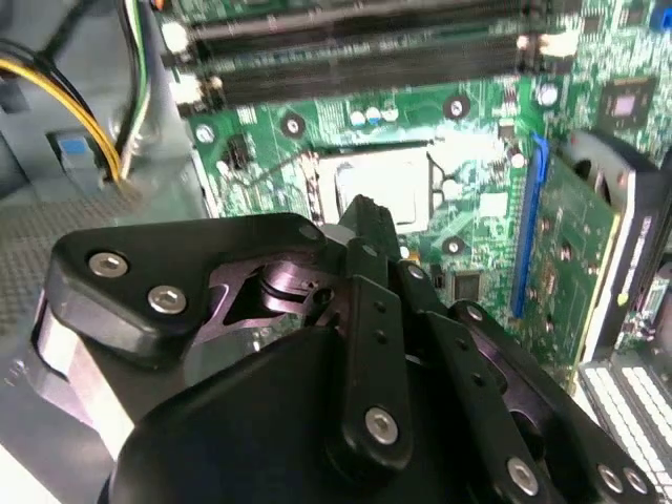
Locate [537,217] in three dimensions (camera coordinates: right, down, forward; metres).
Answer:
(0.097, -0.015, 0.198)

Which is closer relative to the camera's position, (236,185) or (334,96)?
(334,96)

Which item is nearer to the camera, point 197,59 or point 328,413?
point 328,413

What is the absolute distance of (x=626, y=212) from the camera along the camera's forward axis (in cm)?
13.2

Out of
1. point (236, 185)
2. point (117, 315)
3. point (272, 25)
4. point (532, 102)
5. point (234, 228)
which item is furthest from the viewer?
point (236, 185)

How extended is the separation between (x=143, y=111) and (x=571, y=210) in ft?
0.617

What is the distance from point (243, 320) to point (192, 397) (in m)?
0.043

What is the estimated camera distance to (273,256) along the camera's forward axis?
0.100 meters

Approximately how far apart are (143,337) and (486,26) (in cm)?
16.9

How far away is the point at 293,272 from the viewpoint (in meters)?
0.109

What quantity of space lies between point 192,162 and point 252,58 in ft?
0.223

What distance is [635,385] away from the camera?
23.9cm

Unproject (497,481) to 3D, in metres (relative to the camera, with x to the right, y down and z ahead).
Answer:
(0.024, 0.035, 0.062)

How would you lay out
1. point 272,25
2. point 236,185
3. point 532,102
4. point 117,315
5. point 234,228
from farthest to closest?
point 236,185, point 532,102, point 272,25, point 234,228, point 117,315

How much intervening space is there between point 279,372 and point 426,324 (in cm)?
4.1

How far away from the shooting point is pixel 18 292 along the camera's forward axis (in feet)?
0.425

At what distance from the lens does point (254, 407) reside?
64 millimetres

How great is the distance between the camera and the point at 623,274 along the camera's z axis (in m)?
0.145

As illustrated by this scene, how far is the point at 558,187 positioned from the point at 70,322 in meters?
0.176

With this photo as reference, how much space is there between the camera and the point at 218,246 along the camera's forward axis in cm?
9.0

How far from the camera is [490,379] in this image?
8.6cm

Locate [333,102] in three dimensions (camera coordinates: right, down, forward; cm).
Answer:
(-0.1, -6.7, 18.7)

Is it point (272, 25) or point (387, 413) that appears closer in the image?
point (387, 413)
